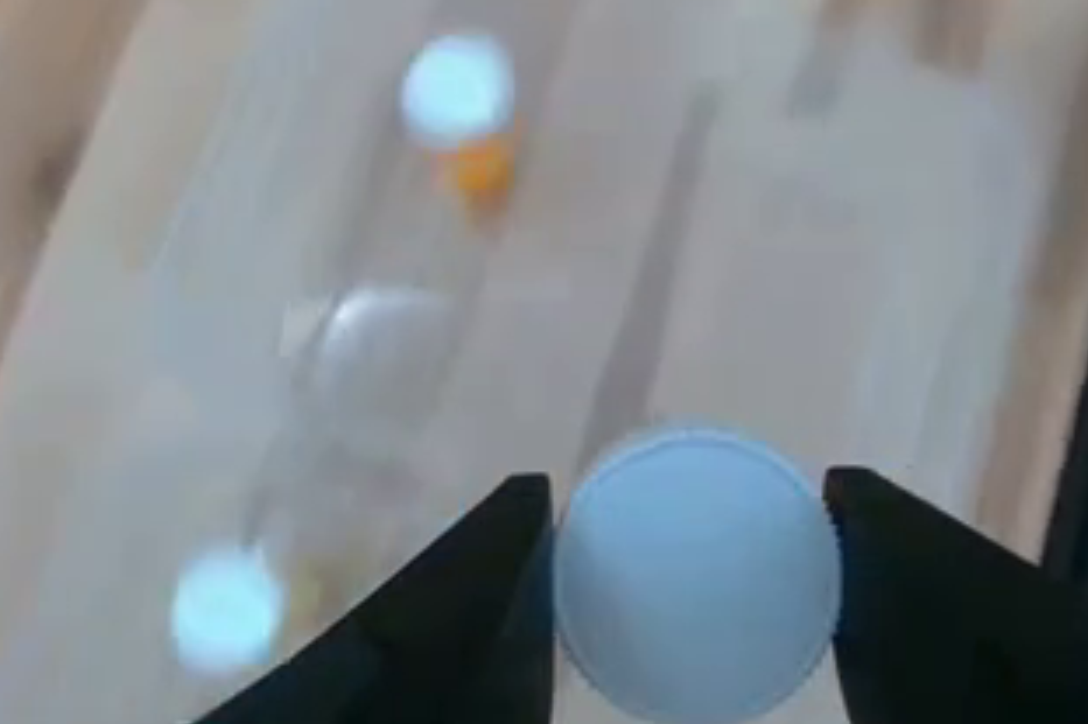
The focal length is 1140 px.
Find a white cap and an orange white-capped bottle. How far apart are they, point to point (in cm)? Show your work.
White cap: at (697, 557), depth ≈ 9.9 cm
Orange white-capped bottle: at (456, 92), depth ≈ 29.0 cm
Difference in the image plane ≈ 9.0 cm
Depth difference = 29.0 - 9.9 = 19.1 cm
Distance = sqrt(difference in the image plane^2 + depth difference^2) = sqrt(9.0^2 + 19.1^2) = 21.1 cm
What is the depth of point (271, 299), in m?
0.348
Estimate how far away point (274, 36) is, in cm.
36.0
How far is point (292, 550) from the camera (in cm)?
33.8
